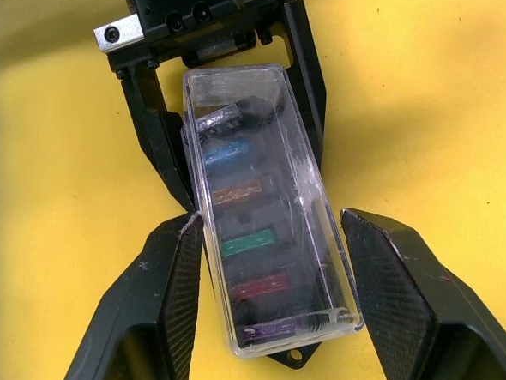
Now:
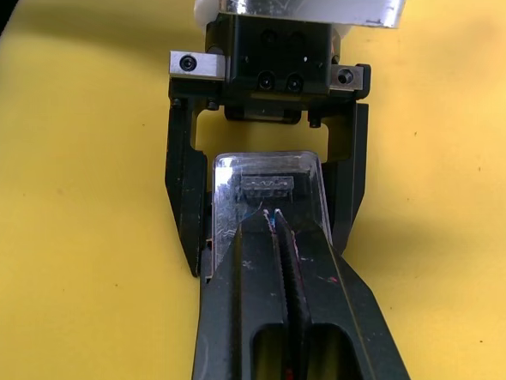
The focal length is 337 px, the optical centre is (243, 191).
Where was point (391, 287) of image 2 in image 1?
[383, 179]
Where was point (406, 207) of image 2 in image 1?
[383, 93]
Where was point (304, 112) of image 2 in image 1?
[255, 31]
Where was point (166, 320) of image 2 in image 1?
hidden
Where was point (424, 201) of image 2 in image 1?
[401, 80]
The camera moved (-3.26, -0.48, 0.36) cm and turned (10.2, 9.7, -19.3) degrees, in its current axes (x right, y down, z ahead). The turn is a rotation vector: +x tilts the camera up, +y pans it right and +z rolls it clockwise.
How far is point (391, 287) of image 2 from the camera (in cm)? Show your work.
Match in image 1: (383, 179)
Lens distortion: small
With the camera's turn undone = (383, 179) rotated by (-10.2, -9.7, 19.3) degrees = (309, 274)
Disparity in x = 309 - 391 = -82 px
Pixels from centre = 309 - 243 = 66 px
Depth = (focal length × move right - pixels from centre × move ahead) / disparity = (337 × (-3.26) - 66 × 0.36) / (-82) = (-1098.62 - 23.76) / (-82) = -1122.38 / (-82) = 13.7 cm
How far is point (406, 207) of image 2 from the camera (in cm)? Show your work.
Match in image 1: (383, 93)
Lens distortion: small
With the camera's turn undone = (383, 93) rotated by (-10.2, -9.7, 19.3) degrees = (331, 196)
Disparity in x = 331 - 406 = -75 px
Pixels from centre = 331 - 243 = 88 px
Depth = (focal length × move right - pixels from centre × move ahead) / disparity = (337 × (-3.26) - 88 × 0.36) / (-75) = (-1098.62 - 31.68) / (-75) = -1130.3 / (-75) = 15.1 cm
